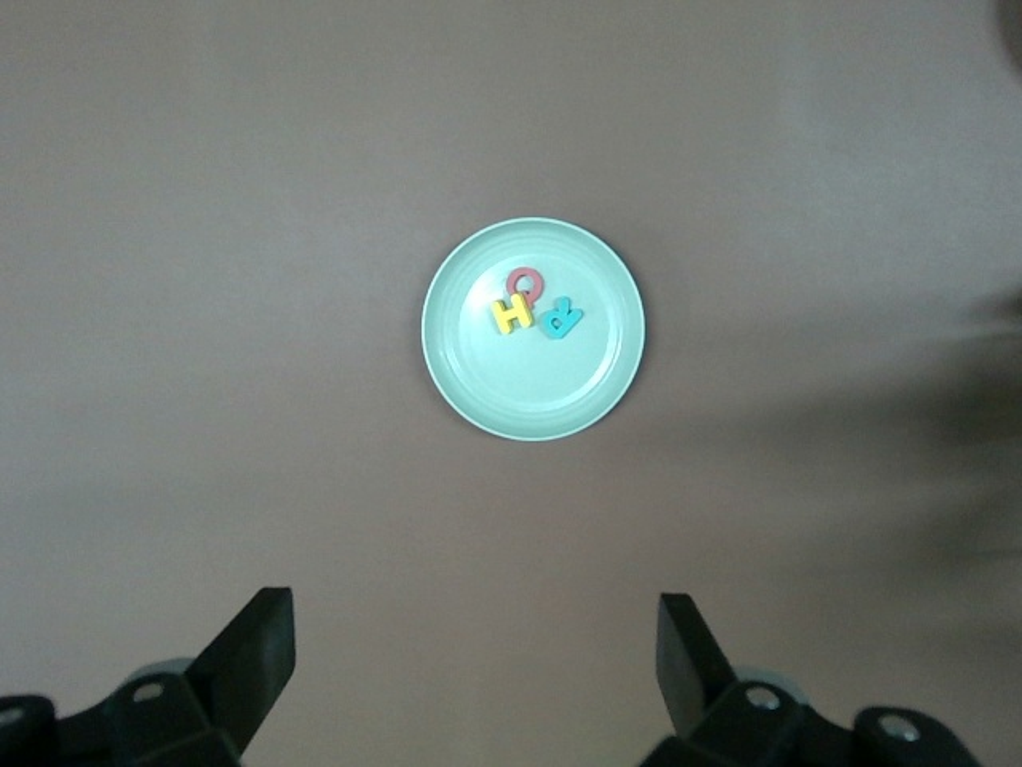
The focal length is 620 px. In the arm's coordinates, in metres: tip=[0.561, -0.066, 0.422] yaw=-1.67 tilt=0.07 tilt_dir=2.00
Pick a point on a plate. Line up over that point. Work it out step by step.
Plate: pixel (545, 379)
Where the gripper would land: (534, 400)
Error right in the image: about 0.011 m
Error up in the image: about 0.019 m
Image right, in the arm's axes = (cos(yaw), sin(yaw)) = (cos(-1.67), sin(-1.67)) = (-0.099, -0.995)
Image up, in the arm's axes = (-sin(yaw), cos(yaw)) = (0.995, -0.099)
Move = error right * image right + error up * image up = 0.011 * (-0.099, -0.995) + 0.019 * (0.995, -0.099) = (0.018, -0.013) m
Goal = tip + move = (0.561, -0.066) + (0.018, -0.013) = (0.579, -0.079) m
Length of the move = sqrt(0.018^2 + (-0.013)^2) = 0.022 m
Lined up before the move (within 0.02 m)? 0.022 >= 0.02, so no
